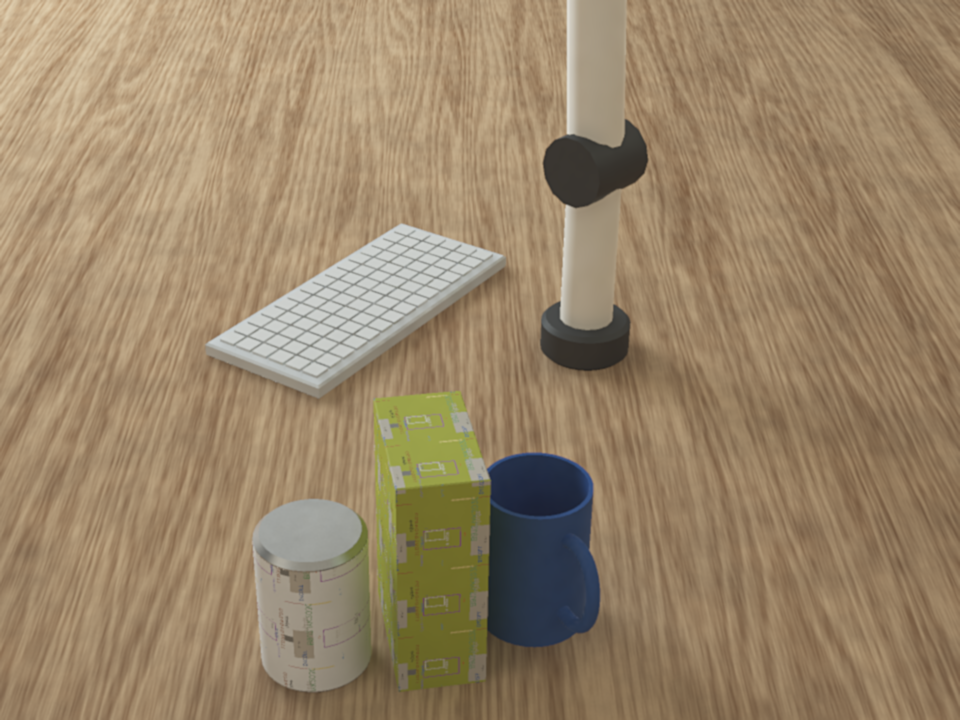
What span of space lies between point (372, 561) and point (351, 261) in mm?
453

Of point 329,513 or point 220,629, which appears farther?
point 220,629

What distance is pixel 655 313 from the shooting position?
1.440 metres

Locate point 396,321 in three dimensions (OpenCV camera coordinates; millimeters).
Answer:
(-77, -36, 1386)

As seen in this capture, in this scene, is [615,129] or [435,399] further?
[615,129]

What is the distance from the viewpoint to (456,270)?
4.830 ft

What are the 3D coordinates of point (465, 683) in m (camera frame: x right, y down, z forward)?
(-0.010, 0.216, 1.002)

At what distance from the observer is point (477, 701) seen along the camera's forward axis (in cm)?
98.9

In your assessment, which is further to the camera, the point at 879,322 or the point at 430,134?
the point at 430,134

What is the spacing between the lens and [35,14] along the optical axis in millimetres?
2161

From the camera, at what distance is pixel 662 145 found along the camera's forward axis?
1.790 metres

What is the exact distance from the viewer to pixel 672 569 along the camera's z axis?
111.0cm

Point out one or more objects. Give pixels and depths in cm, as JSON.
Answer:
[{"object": "box", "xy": [432, 539], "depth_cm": 93.4}, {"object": "keyboard", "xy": [355, 309], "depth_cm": 140.4}]

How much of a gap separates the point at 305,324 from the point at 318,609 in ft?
1.538

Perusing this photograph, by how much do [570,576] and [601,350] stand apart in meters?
0.359

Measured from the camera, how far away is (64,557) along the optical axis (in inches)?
43.71

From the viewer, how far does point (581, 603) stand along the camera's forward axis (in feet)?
3.413

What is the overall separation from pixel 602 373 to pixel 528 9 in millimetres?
1021
